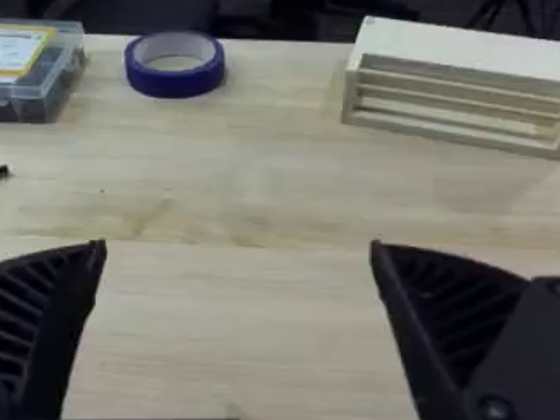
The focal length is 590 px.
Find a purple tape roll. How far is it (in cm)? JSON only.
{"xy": [184, 83], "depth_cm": 54.2}
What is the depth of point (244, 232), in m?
0.416
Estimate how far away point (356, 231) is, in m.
0.418
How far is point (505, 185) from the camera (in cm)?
46.0
